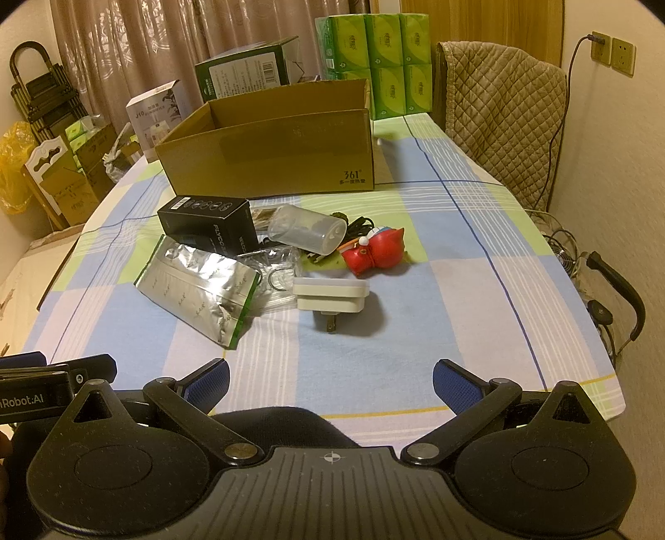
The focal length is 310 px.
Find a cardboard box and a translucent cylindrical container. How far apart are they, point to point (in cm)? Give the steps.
Cardboard box: at (303, 137), depth ≈ 38.3 cm
Translucent cylindrical container: at (294, 225), depth ≈ 33.0 cm
Difference in the image plane ≈ 13.4 cm
Depth difference = 38.3 - 33.0 = 5.3 cm
Straight-line distance = √(difference in the image plane² + depth difference²) = √(13.4² + 5.3²) = 14.4 cm
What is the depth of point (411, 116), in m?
0.65
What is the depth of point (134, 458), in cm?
4.6
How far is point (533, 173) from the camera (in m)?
0.76
